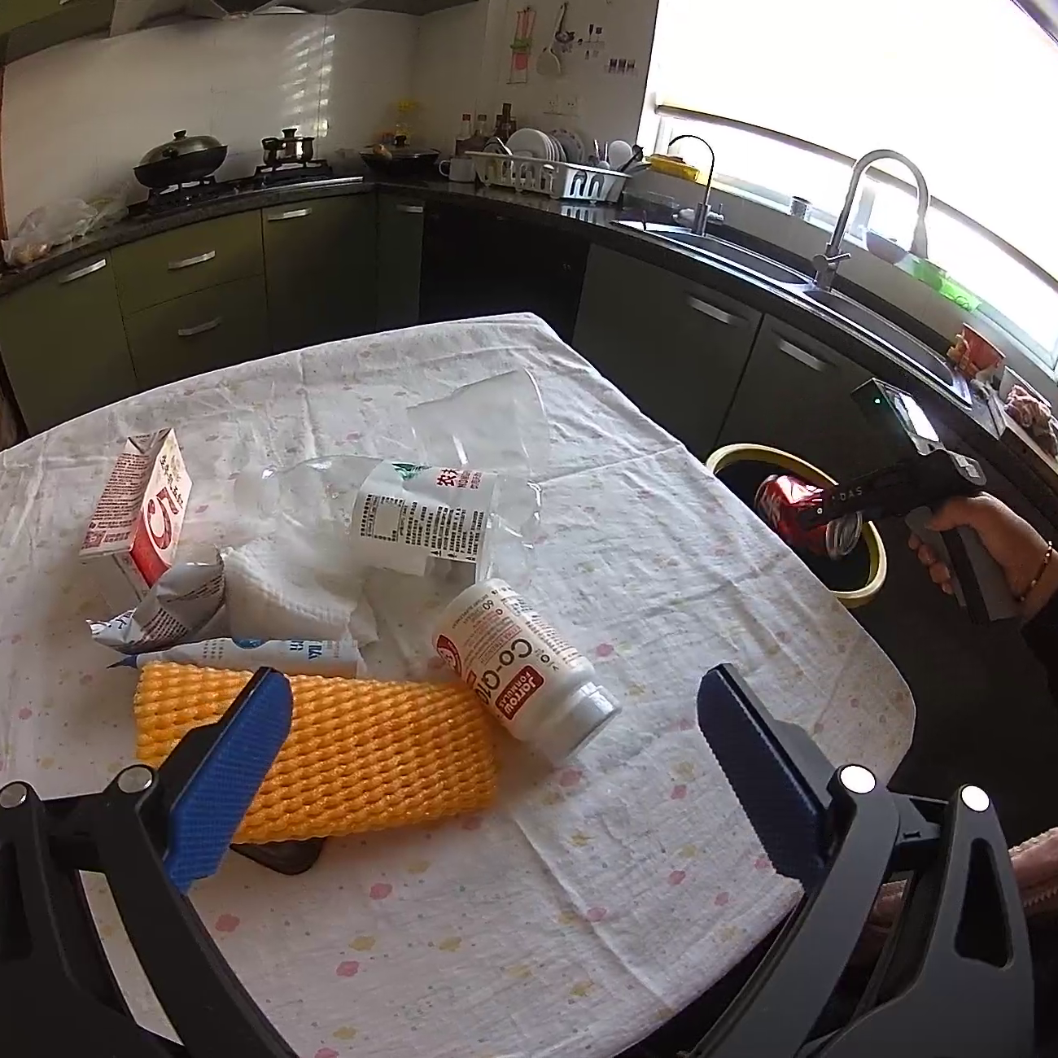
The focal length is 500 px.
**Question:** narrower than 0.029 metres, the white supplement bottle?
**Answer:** Nope

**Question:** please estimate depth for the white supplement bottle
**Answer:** The white supplement bottle sits about 0.199 metres away.

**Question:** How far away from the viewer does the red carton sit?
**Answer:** The depth is 0.213 metres.

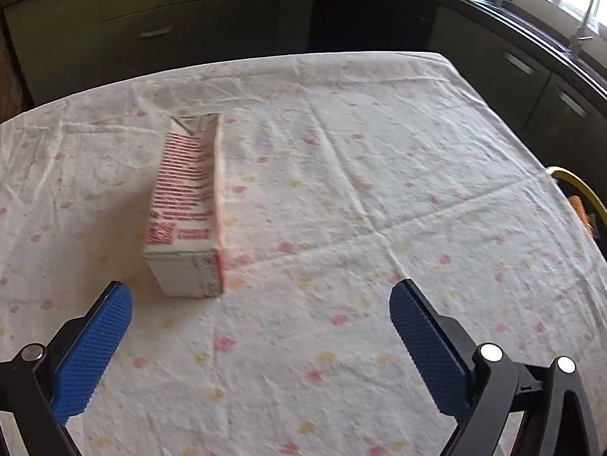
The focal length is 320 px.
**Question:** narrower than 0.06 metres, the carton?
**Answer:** Yep

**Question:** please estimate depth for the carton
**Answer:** The carton sits about 0.146 metres away.

